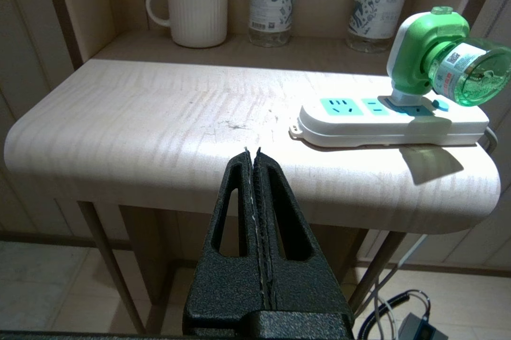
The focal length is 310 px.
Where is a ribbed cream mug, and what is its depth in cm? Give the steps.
Position in the image: (196, 22)
Endpoints: (157, 24), (226, 24)
Span in pixels = 226 - 157 = 69 px
Actual span ≈ 11.2 cm
Depth = focal length · actual span / span in pixels = 310 · 11.2 / 69 = 50.3 cm
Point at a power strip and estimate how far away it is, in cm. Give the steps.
Position in the image: (340, 122)
Endpoints: (297, 121), (487, 117)
Span in pixels = √((487 - 297)² + (121 - 117)²) = 190 px
Actual span ≈ 16.6 cm
Depth = focal length · actual span / span in pixels = 310 · 16.6 / 190 = 27.1 cm
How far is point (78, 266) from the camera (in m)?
1.069
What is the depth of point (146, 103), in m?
0.355
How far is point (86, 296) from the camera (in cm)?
98.9
